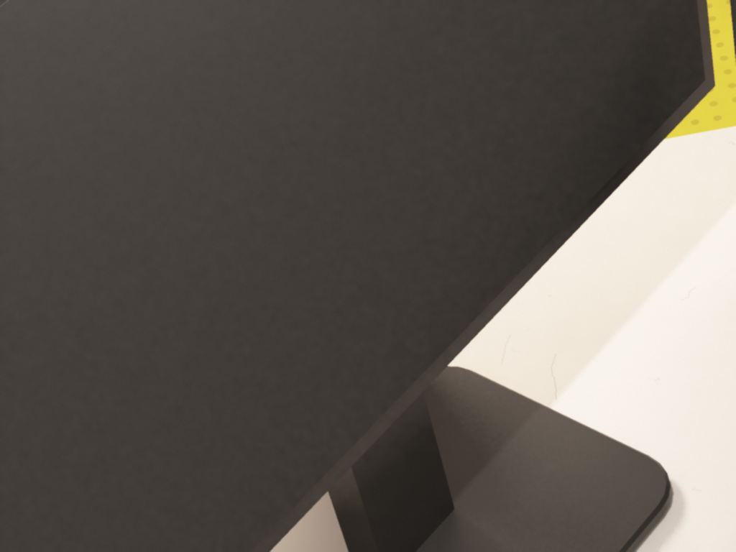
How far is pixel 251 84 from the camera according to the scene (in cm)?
77.1

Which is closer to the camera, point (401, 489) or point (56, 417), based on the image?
point (56, 417)

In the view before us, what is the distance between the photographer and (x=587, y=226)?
1.17 meters

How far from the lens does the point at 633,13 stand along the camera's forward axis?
3.181 feet

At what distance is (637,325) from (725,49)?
125.3 centimetres

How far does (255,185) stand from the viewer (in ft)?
2.61

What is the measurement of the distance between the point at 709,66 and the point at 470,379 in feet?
0.70

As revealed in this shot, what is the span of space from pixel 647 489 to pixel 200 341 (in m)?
0.31

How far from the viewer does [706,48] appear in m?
1.04

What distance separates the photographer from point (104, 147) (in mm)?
722

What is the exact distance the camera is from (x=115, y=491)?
2.611ft

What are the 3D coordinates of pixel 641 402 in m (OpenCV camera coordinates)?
(0.148, 0.068, 1.067)

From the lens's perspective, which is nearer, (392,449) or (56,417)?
(56,417)

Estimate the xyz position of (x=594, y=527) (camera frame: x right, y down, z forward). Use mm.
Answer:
(115, 127, 1001)

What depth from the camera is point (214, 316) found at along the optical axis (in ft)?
2.64

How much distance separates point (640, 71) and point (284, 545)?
306 mm

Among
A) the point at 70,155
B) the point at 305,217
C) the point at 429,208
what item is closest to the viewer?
the point at 70,155

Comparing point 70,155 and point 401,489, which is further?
point 401,489

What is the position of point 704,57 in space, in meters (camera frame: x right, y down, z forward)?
(0.177, -0.115, 1.040)

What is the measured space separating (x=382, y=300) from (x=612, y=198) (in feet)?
1.08

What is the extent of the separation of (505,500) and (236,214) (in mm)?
299

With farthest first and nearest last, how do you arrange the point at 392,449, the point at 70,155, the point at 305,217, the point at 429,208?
the point at 392,449 → the point at 429,208 → the point at 305,217 → the point at 70,155

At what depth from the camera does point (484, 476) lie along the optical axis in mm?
1039
